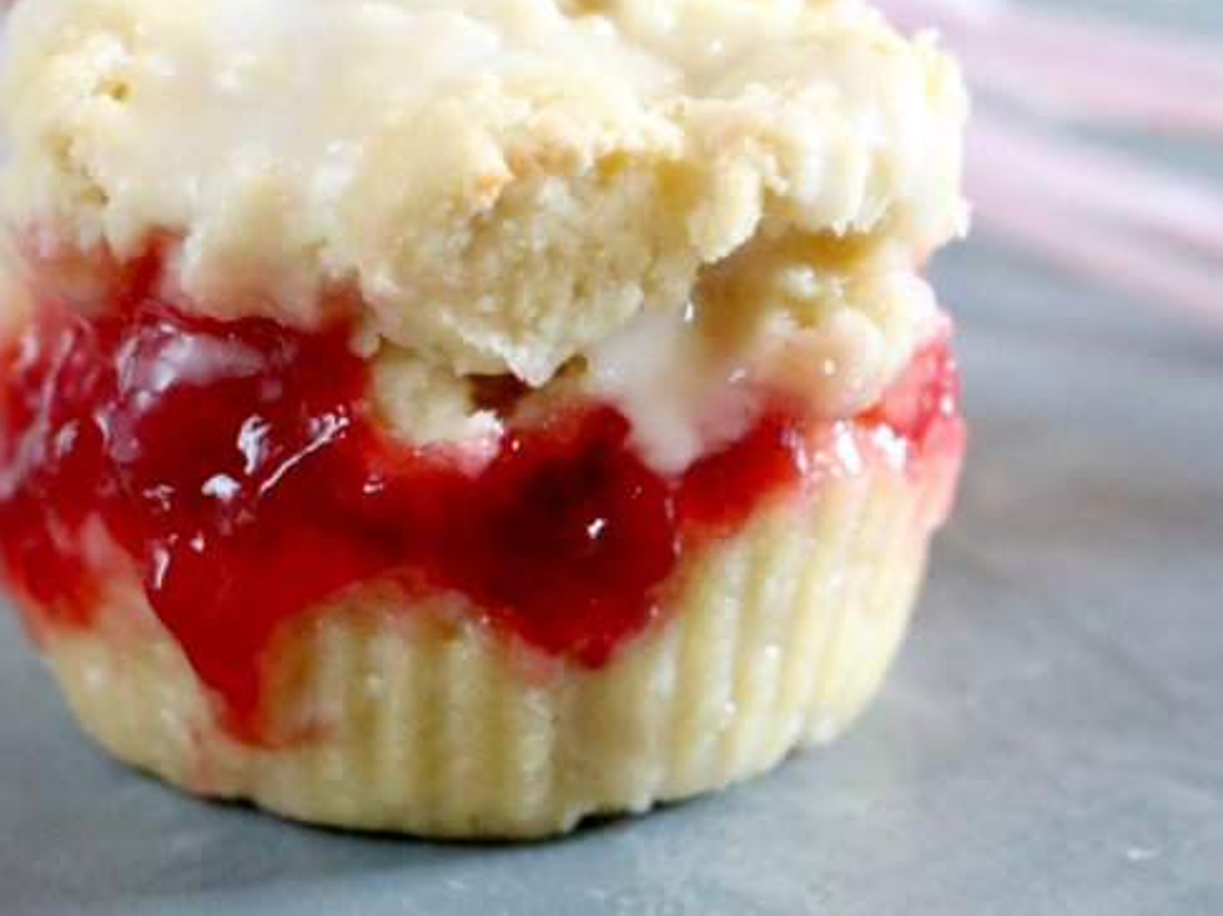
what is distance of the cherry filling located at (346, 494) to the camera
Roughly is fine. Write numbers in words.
Two hundred forty millimetres.

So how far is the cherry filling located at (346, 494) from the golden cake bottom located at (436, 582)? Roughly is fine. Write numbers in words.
Nine millimetres.

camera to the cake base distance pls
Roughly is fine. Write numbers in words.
Two hundred forty-six millimetres.

